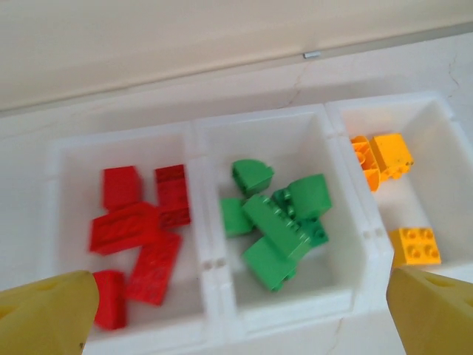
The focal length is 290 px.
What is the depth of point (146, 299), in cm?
24.7
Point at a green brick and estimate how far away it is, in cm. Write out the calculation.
Pixel: (284, 233)
Edges: (249, 199), (305, 254)
Span in the image = sqrt((305 - 249)**2 + (254 - 199)**2) = 78 px
Real span ~ 6.9 cm
Depth = focal length * real span / span in the image = 290 * 6.9 / 78 = 25.7 cm
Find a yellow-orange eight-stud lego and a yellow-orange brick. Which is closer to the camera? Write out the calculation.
Yellow-orange eight-stud lego: at (414, 244), depth ~ 25.7 cm
Yellow-orange brick: at (395, 160), depth ~ 29.7 cm
Comparison: 25.7 < 29.7
Answer: yellow-orange eight-stud lego
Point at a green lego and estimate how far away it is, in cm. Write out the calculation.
Pixel: (273, 269)
Edges: (252, 245), (285, 279)
Span in the image = sqrt((285 - 252)**2 + (279 - 245)**2) = 47 px
Real span ~ 4.1 cm
Depth = focal length * real span / span in the image = 290 * 4.1 / 47 = 25.3 cm
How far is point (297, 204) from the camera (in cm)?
26.6
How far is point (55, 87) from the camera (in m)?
0.355
